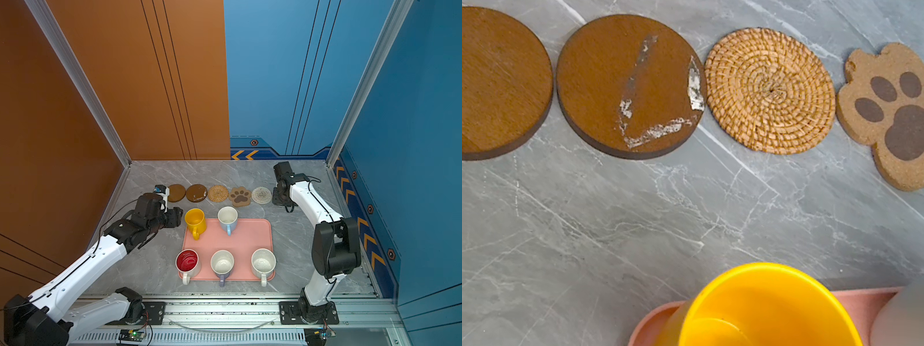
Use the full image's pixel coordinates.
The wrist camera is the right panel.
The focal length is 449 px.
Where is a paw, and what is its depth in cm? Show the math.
Position in the image: (908, 115)
Edge pixels: (886, 46), (921, 186)
Span in pixels = √((921 - 886)² + (186 - 46)²) = 144 px
Physical span ≈ 12.0 cm
Distance = focal length · physical span / span in pixels = 449 · 12.0 / 144 = 37.4 cm
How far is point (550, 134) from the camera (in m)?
0.310
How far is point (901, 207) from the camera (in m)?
0.336
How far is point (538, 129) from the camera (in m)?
0.306
